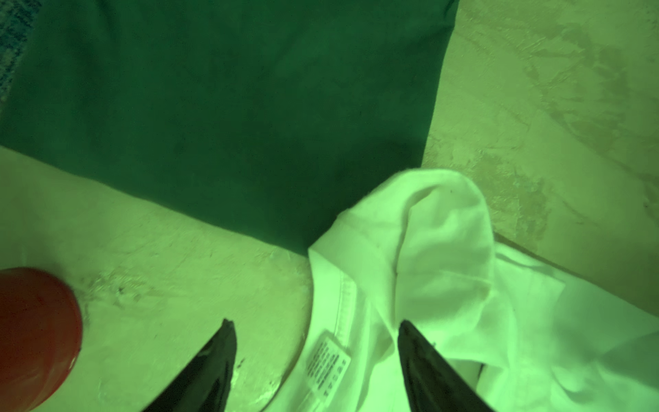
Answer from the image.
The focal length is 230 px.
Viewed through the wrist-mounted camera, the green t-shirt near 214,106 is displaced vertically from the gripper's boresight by 6.9cm up.
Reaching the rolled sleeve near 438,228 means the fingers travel 7.4cm right, 1.1cm up and 5.4cm forward.
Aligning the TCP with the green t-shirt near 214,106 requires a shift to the left.
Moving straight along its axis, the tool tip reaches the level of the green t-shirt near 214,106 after 11.3cm.
